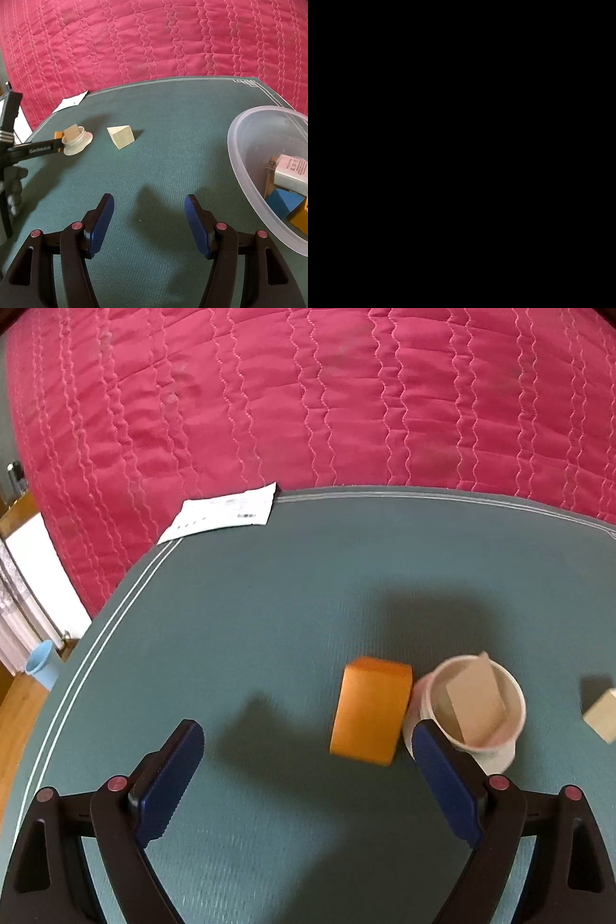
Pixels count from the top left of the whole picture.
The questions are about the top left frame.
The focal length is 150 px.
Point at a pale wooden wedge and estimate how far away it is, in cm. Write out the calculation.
Location: (121, 136)
Opposite edges: (111, 139), (131, 130)
Size in the image = √((131 − 111)² + (139 − 130)²) = 22 px
True size ≈ 3.2 cm
Distance from the camera = focal length × true size ÷ size in the image = 150 × 3.2 ÷ 22 = 21.8 cm
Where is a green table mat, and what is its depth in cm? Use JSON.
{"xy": [172, 144], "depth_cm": 20.6}
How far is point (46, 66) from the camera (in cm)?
45.8
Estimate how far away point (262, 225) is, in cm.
9.9
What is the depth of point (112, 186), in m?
0.175
